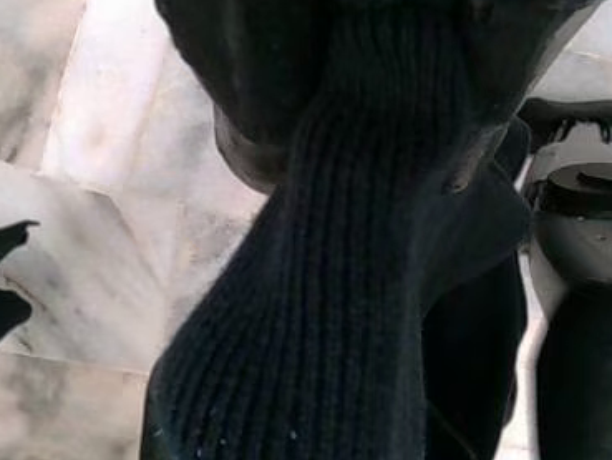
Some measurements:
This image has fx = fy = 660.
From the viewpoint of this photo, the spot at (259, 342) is 2.4 inches away.
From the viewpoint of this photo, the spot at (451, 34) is 2.4 inches away.
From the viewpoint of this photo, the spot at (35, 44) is 32.3 inches away.
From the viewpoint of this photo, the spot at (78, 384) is 41.3 inches away.
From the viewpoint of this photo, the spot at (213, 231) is 35.0 inches away.
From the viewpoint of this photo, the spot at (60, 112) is 33.6 inches away.
